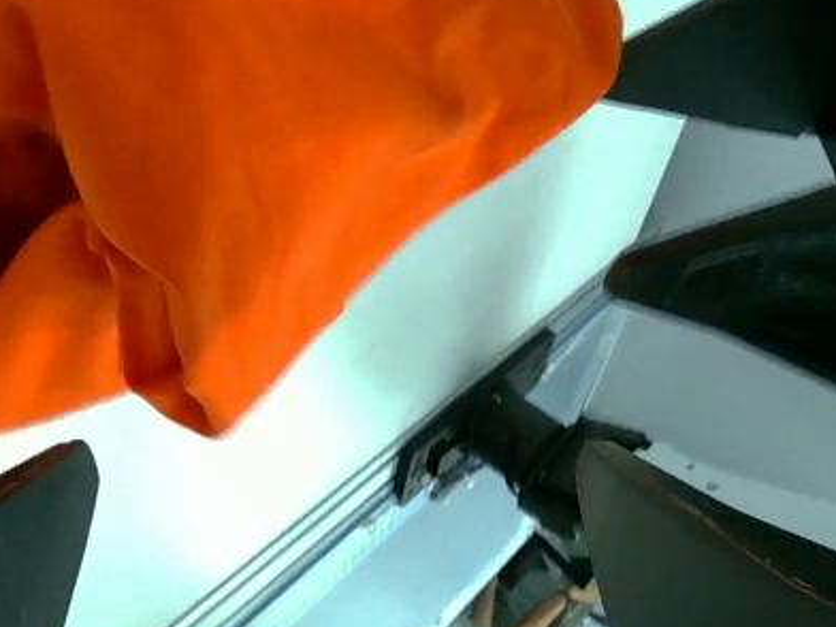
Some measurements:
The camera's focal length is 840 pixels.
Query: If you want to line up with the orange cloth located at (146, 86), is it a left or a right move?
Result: left
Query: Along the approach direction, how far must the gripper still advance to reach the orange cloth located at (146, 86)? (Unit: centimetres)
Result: 6 cm
